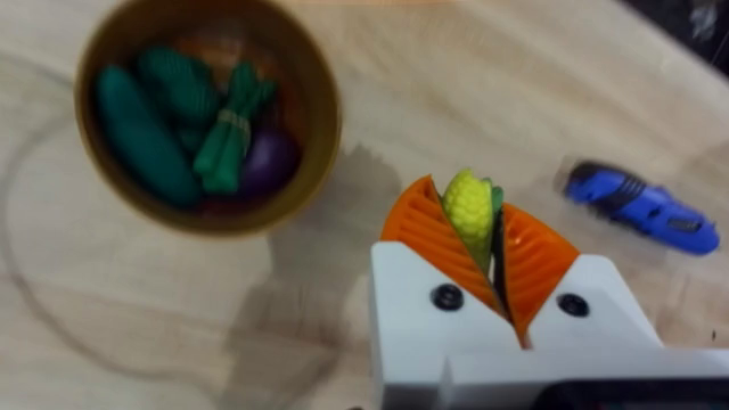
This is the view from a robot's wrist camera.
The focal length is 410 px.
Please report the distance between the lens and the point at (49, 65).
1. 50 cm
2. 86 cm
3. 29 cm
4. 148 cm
3. 29 cm
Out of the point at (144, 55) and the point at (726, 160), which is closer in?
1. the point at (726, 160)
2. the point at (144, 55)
2. the point at (144, 55)
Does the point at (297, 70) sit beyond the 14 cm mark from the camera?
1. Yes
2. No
1. Yes
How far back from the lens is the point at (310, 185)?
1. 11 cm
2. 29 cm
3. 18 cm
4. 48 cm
2. 29 cm
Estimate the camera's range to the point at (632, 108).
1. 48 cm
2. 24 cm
1. 48 cm
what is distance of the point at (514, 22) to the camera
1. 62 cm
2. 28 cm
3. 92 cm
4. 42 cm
4. 42 cm
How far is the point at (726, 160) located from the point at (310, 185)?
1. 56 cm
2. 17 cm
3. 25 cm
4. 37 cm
1. 56 cm
